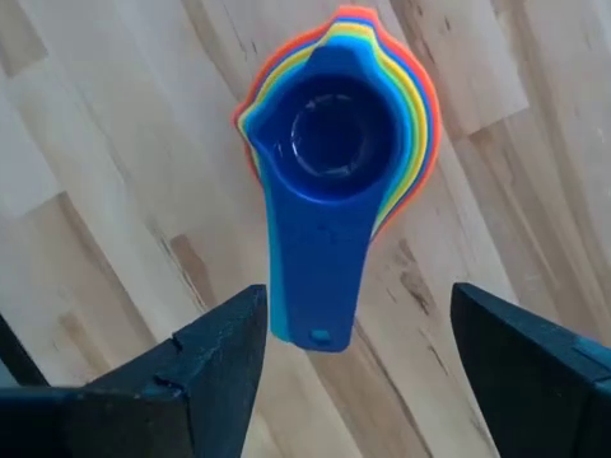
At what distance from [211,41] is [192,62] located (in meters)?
0.02

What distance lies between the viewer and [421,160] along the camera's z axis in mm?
166

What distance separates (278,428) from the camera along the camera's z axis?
0.28 metres

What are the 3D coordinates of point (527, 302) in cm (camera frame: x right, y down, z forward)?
(13.2, 4.3, 23.7)

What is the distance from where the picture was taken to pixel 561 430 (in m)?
0.06

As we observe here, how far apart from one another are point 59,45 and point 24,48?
0.02 meters

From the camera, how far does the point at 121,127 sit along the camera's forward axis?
0.816 ft

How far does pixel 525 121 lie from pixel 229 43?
0.17 meters

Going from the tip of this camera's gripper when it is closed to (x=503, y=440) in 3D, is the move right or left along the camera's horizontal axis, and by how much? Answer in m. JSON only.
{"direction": "right", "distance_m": 0.024}

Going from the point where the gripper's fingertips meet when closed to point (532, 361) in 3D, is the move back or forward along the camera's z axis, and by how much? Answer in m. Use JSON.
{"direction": "back", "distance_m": 0.039}

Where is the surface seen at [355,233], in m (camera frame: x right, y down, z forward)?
(0.021, 0.002, 0.170)

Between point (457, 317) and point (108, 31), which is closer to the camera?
point (457, 317)

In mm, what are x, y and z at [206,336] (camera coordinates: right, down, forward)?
(-17, 19, 73)

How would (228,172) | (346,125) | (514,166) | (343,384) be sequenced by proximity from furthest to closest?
(343,384) → (228,172) → (514,166) → (346,125)

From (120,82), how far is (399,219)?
7.07 inches

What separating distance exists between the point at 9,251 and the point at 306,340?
0.22 metres

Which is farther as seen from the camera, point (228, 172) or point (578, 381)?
point (228, 172)

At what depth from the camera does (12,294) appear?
0.949ft

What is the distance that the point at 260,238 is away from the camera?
0.25 metres

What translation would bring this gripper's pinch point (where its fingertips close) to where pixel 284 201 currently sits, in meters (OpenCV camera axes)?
(-0.024, -0.030, 0.062)

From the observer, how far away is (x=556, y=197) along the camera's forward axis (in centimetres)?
22.1

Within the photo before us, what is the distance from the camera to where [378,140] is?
163mm

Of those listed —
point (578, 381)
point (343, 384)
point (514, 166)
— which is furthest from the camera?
point (343, 384)

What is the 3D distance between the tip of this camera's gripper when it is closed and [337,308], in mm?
80

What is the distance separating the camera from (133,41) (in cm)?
23.5

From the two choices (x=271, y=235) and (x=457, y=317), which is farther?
(x=271, y=235)
